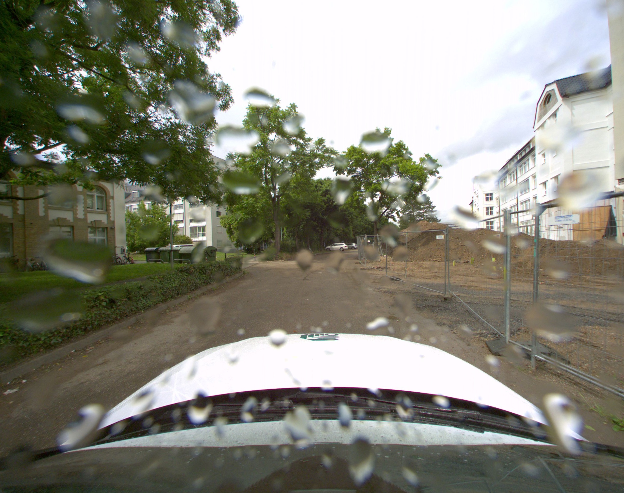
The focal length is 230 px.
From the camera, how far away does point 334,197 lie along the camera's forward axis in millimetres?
31540

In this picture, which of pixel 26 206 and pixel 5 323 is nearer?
pixel 5 323

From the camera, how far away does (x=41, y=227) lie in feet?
54.7

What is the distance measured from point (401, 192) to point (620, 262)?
11607mm

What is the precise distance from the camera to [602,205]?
2542cm

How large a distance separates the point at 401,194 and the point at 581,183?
80.3ft

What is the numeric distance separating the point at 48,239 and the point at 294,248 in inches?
796

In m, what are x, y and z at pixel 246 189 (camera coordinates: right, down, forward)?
(-3.03, -2.38, 10.13)

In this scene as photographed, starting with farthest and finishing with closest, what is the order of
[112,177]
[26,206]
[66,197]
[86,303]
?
[66,197] → [26,206] → [112,177] → [86,303]

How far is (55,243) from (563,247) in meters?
32.8

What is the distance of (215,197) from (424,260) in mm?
14117

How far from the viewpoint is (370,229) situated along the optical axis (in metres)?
68.9

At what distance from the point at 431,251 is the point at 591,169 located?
24658 millimetres

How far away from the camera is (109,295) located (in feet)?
13.8

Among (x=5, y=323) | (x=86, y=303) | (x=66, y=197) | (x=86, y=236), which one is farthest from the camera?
(x=66, y=197)

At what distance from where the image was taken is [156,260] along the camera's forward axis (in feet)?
63.0

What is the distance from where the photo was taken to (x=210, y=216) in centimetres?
4769

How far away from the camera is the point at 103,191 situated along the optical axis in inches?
795

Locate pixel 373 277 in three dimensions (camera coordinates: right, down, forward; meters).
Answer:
(2.57, 1.44, 10.47)

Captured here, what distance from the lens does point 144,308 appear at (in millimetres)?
4998

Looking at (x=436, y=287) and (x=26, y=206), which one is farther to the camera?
(x=26, y=206)

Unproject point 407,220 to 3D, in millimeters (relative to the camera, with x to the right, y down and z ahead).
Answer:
(30261, -8199, 77805)

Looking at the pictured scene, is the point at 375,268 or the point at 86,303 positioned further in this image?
the point at 375,268
